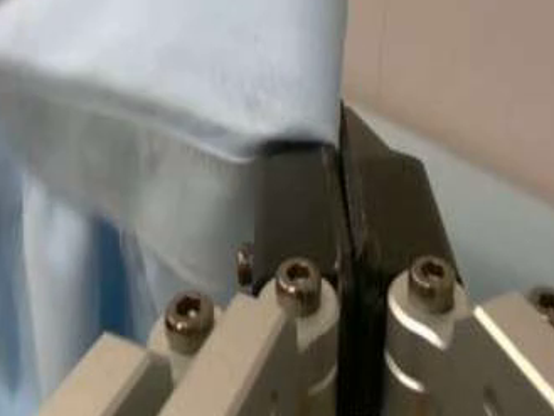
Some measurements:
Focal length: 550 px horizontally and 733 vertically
less depth (pixel (364,95) vs pixel (512,36)):
pixel (512,36)
pixel (393,19) depth:
0.741 meters
pixel (522,191) camera range:
0.690 meters
